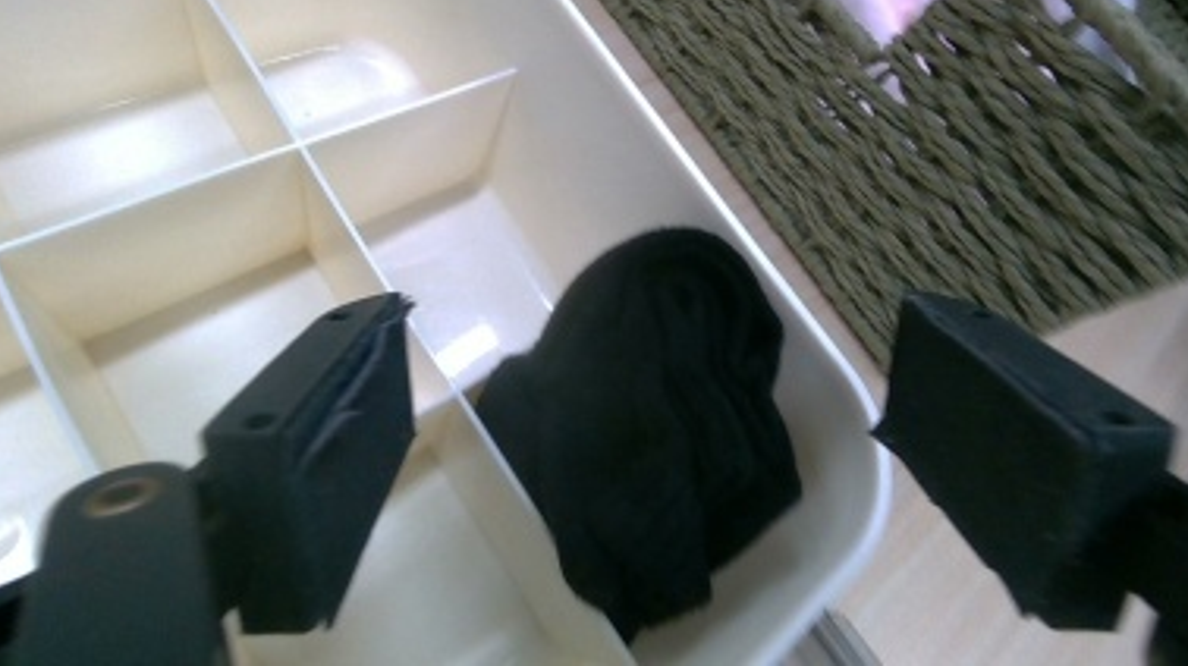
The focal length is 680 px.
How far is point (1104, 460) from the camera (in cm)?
6.3
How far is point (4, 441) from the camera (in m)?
0.147
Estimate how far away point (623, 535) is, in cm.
11.8
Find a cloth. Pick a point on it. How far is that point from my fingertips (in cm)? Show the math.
Where the fingertips would meet: pixel (643, 334), depth ≈ 11.4 cm
Cloth: pixel (627, 413), depth ≈ 12.5 cm
Forward = object depth − fingertip depth = 12.5 − 11.4 = 1.1 cm
Right of the fingertips ≈ -0.2 cm
Down from the fingertips ≈ 1.5 cm
Total distance = √(forward² + right² + down²) = √(1.1² + (-0.2)² + 1.5²) = 1.9 cm
